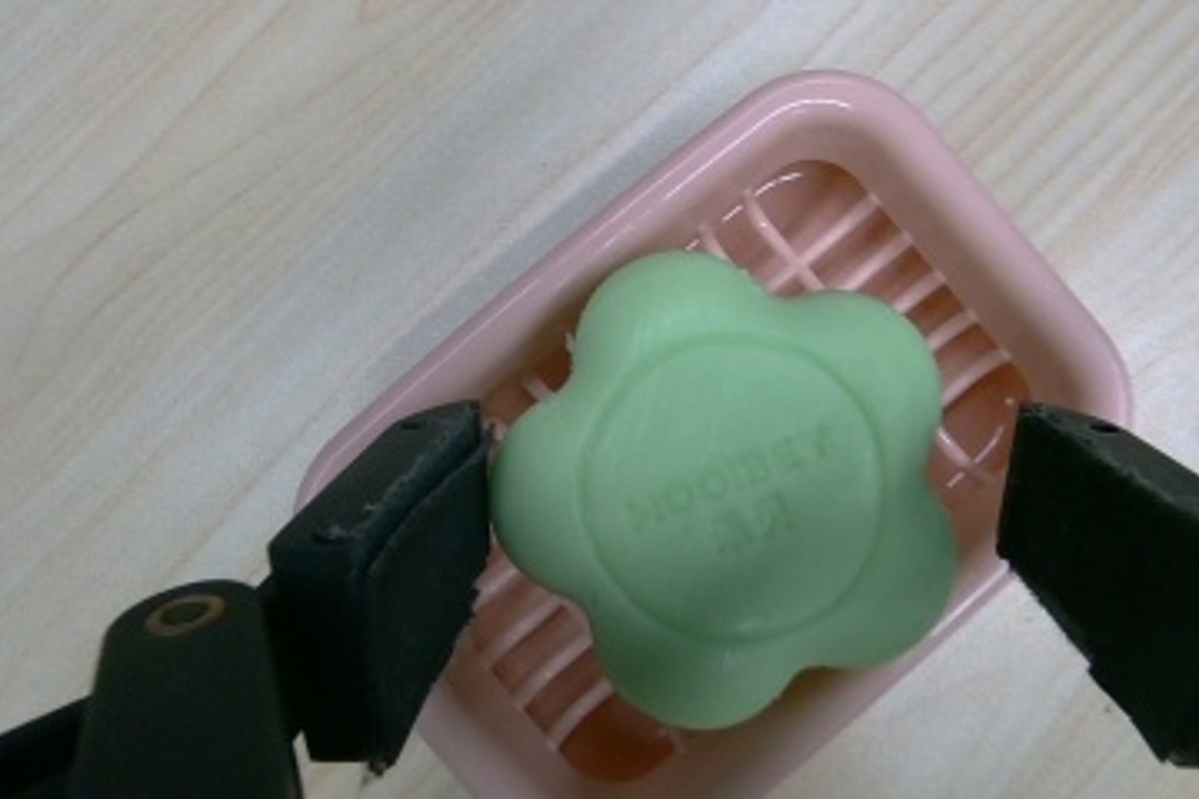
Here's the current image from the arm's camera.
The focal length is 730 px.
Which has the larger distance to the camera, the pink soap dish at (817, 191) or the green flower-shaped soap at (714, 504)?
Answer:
The pink soap dish.
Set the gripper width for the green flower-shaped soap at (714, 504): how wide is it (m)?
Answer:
Roughly 0.055 m.
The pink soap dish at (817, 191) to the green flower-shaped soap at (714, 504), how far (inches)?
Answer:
Roughly 2.7 in.
